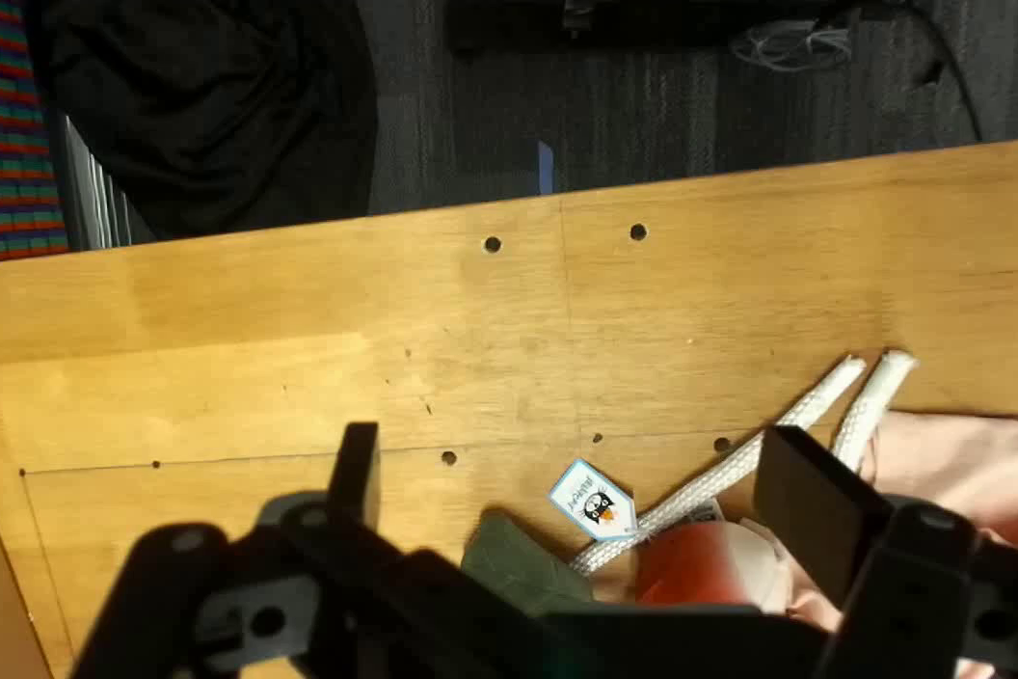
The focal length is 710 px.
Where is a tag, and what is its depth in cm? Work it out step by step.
Pixel: (586, 498)
Opposite edges: (562, 477), (631, 533)
Apparent size = sqrt((631 - 562)^2 + (533 - 477)^2) = 89 px
Physical size: about 5.2 cm
Distance = focal length * physical size / apparent size = 710 * 5.2 / 89 = 41.5 cm
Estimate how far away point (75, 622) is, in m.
0.510
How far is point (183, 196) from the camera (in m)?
1.194
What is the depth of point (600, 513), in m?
0.419
